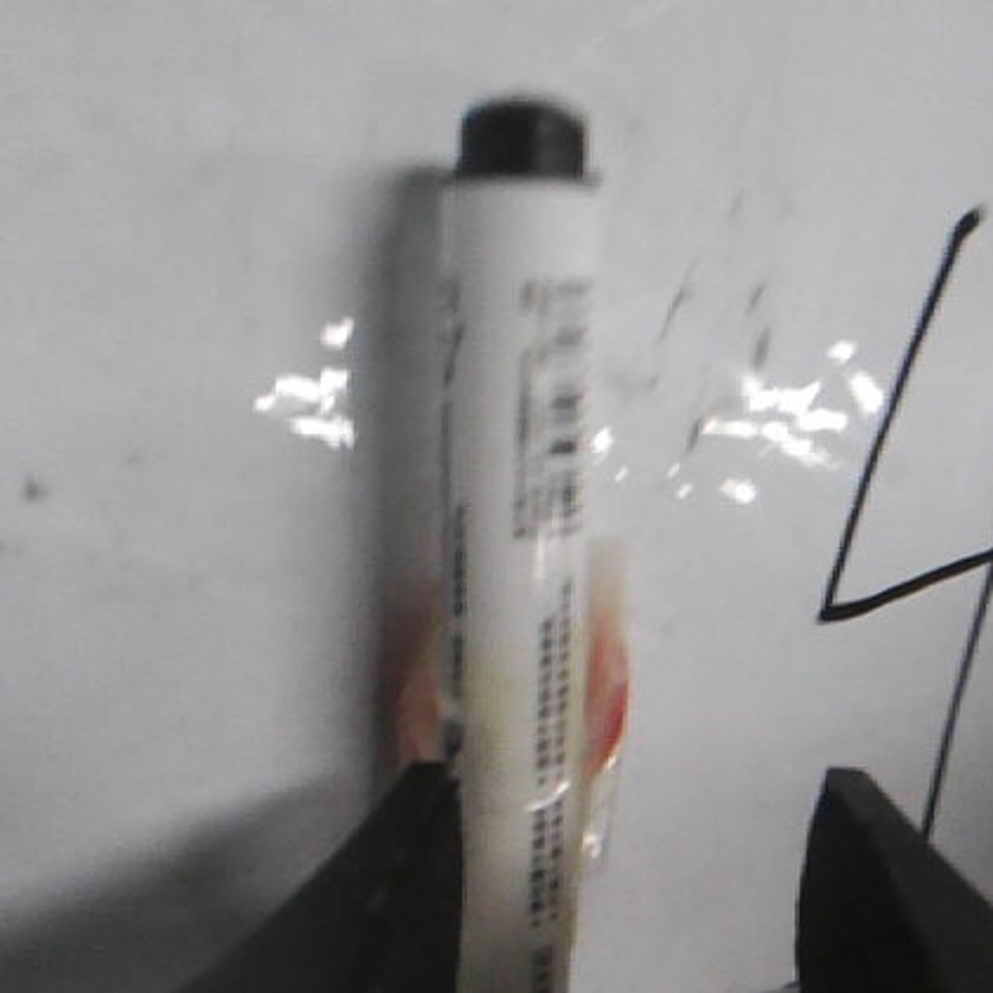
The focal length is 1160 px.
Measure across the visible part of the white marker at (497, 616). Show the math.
Actual span ≈ 1.5 cm
Opposite edges: (446, 616), (583, 616)
Apparent span = 583 − 446 = 137 px
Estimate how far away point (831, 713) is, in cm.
18.6
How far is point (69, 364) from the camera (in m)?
0.12
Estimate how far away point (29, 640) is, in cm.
12.3
